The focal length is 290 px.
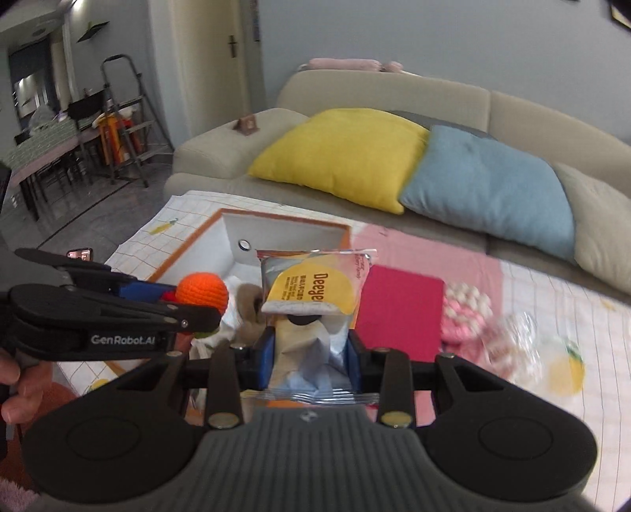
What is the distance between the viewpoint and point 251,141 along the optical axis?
952 millimetres

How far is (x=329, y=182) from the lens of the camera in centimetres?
64.4

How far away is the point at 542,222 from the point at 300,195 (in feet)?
1.840

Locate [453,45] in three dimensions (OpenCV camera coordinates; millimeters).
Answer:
(621, -967, 914)

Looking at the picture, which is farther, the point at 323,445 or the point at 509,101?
the point at 509,101

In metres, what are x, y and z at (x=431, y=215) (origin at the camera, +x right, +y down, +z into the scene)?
(0.246, -0.104, 0.570)

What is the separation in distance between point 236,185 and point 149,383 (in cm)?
80.1

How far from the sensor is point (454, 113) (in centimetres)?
96.3

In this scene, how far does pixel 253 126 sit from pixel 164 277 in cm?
82.0

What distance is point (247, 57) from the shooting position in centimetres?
234.4

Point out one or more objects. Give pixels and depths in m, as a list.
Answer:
- red box (398,311): 0.272 m
- pink cloth (454,256): 0.505 m
- Deeyeo packet (316,287): 0.148 m

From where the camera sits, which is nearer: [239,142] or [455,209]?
[455,209]

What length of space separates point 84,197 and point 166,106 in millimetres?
1076

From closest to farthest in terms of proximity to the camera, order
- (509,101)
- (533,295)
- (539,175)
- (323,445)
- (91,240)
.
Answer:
(323,445) < (533,295) < (539,175) < (509,101) < (91,240)

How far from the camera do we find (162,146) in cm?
205.7

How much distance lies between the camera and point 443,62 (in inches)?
38.94

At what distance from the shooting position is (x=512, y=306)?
0.401 metres

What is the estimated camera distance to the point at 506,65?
838 mm
